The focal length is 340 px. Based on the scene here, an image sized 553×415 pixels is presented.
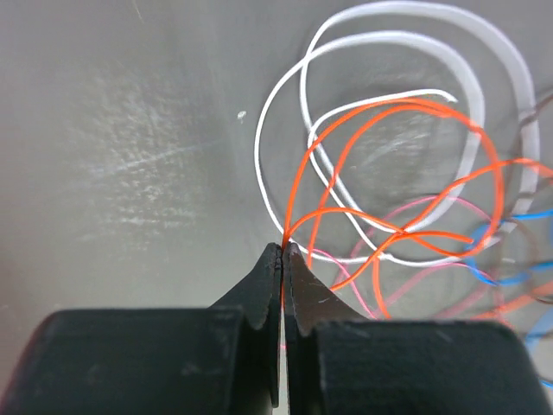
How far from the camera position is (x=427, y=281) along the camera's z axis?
196 mm

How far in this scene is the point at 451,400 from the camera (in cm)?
2.9

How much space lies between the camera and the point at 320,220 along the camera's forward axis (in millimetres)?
179

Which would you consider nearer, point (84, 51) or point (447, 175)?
point (84, 51)

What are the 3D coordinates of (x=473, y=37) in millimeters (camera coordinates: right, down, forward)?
(85, -75, 147)

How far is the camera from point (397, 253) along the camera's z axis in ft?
0.62

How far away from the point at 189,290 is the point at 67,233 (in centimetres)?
7.2

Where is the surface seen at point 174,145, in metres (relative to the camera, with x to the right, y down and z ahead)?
(-0.051, -0.030, 0.163)

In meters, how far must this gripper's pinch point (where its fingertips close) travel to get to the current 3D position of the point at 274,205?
0.03

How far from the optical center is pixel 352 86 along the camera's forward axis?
154mm

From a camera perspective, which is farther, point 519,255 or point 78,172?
point 519,255

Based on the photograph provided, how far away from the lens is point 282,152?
16.5 centimetres

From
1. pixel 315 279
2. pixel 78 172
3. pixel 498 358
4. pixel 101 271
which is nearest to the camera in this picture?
pixel 498 358

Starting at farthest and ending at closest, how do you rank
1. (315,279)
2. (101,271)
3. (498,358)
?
(101,271) > (315,279) > (498,358)

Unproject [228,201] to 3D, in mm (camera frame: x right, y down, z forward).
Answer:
(-27, -4, 175)

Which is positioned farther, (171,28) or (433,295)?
(433,295)

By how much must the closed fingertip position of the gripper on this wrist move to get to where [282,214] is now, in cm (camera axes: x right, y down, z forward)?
(0.0, -1.6, 2.9)

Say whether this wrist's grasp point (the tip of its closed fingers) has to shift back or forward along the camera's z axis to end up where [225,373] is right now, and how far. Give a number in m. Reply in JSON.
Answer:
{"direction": "back", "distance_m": 0.116}

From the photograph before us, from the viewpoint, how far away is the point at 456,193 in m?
0.17

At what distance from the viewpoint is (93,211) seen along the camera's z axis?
17.5 centimetres

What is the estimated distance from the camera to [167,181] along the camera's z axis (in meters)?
0.17

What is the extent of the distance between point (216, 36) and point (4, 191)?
0.436ft

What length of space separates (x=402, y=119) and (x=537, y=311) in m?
0.15

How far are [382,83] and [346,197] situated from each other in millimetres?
57

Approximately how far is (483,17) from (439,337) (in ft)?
0.54

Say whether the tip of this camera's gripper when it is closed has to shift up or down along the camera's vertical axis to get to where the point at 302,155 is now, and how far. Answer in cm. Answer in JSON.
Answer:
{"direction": "up", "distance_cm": 4.5}

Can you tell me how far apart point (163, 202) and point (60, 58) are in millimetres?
78
